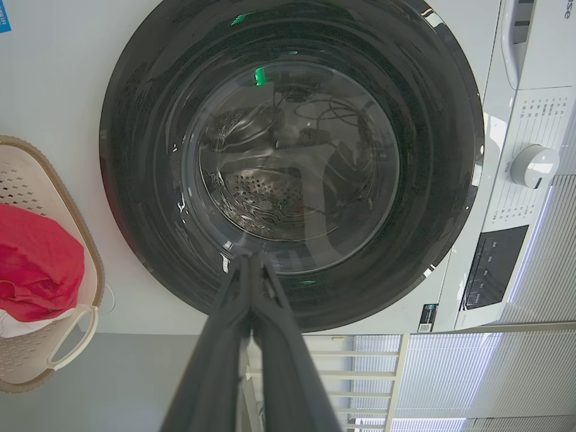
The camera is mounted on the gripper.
Roughly how far is the perforated steel drum seen at (x=259, y=192) from the spot at pixel (x=169, y=100) in the actual scene?
a) 36 centimetres b) 17 centimetres c) 75 centimetres d) 156 centimetres
Answer:
b)
i need the depth for the spot at pixel (x=116, y=202)
a) 25 centimetres b) 36 centimetres
Answer:
b)
How far apart, point to point, are the spot at pixel (x=147, y=362) and the spot at pixel (x=359, y=232)?
a) 44 centimetres b) 139 centimetres c) 78 centimetres
Answer:
c)
What's the depth of the spot at pixel (x=108, y=324) in this frame?
a) 52 centimetres b) 103 centimetres
Answer:
a)
Can you tell how far the spot at pixel (x=515, y=92) is from the camera?
a) 35 centimetres b) 17 centimetres
Answer:
a)
Please report the distance between the lens and the perforated steel drum seen at (x=259, y=192).
a) 43 centimetres b) 63 centimetres
Answer:
a)
Tell me if the spot at pixel (x=169, y=100) is nearer to the camera than 20 centimetres.
a) Yes b) No
Answer:
b)
Measure how far the spot at pixel (x=116, y=202) and the spot at pixel (x=515, y=92) are from each other.
a) 26 centimetres b) 50 centimetres
Answer:
b)
